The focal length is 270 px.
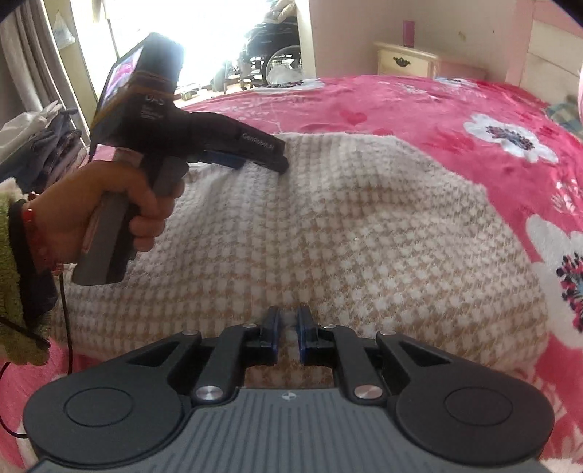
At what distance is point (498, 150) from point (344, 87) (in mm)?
422

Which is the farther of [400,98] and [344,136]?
[400,98]

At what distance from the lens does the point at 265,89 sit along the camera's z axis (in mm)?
648

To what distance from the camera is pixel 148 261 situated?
0.204m

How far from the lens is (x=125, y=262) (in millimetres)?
181

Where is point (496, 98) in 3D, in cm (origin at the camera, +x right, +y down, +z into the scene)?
(69.0, -50.5, 59.8)

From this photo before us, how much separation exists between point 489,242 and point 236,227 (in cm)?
21.5

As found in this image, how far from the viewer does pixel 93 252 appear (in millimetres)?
161

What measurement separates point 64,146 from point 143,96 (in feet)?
1.821

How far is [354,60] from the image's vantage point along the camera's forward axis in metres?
1.348

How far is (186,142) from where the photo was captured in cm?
17.2

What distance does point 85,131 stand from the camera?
1.240 metres

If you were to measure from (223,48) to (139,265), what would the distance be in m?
2.974

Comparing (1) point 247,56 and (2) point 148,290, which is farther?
(1) point 247,56

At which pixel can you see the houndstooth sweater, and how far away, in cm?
(328, 226), 20.3 cm

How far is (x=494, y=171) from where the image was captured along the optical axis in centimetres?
32.4

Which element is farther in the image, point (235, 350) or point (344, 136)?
point (344, 136)

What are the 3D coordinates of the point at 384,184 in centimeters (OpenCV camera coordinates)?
(8.9, -6.1, 23.4)
